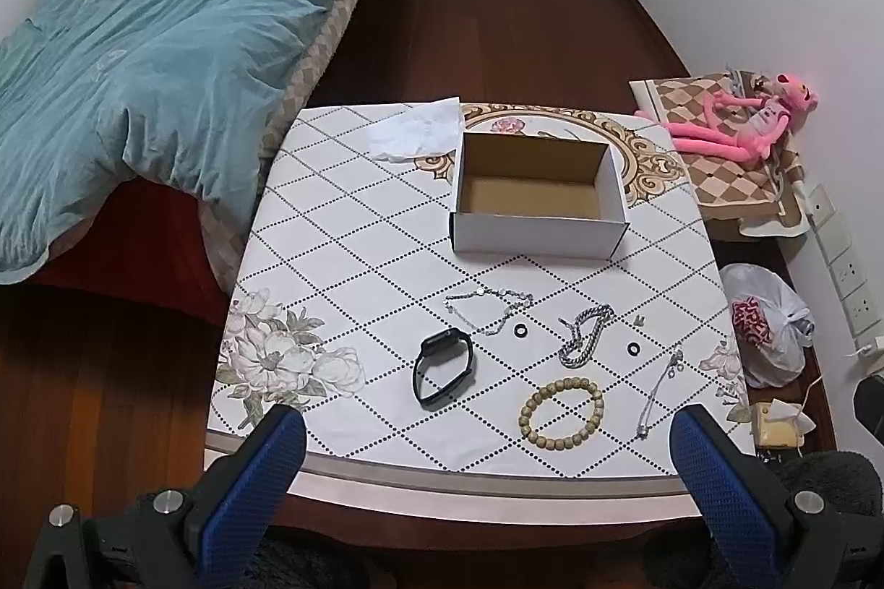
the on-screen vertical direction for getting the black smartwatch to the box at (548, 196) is up
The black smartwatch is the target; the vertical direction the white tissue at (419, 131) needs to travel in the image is down.
